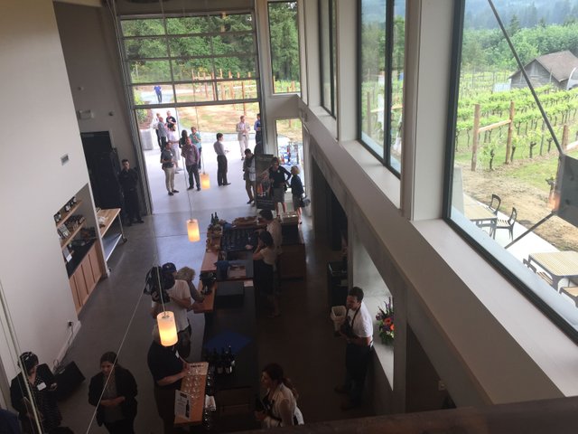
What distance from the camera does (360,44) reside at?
6383 mm

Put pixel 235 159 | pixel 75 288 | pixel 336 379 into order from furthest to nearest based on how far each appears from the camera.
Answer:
1. pixel 235 159
2. pixel 75 288
3. pixel 336 379

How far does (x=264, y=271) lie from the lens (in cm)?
784

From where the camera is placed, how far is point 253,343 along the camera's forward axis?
5.99m

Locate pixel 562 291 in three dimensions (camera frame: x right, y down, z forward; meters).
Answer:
(1.36, 0.37, 2.51)

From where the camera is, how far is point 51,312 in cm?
713

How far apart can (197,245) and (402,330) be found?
740cm

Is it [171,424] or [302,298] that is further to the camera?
[302,298]

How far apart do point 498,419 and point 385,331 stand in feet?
17.7

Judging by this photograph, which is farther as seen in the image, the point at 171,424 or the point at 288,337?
the point at 288,337

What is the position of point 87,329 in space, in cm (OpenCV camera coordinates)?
(-325, 181, 810)

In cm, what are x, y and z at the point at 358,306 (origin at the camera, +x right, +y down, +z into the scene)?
(74, 96, 537)

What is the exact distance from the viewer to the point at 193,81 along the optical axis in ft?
42.4

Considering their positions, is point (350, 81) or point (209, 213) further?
point (209, 213)

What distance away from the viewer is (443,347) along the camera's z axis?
3227mm

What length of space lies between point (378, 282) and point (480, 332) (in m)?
4.02

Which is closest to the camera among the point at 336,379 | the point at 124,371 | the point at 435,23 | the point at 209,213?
the point at 435,23

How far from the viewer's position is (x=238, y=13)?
1255cm

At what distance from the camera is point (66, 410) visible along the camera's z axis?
20.8 ft

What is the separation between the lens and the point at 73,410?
630 cm

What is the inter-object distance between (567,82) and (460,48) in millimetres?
1258

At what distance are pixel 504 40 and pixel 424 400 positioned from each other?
310 centimetres

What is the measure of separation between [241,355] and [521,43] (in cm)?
435
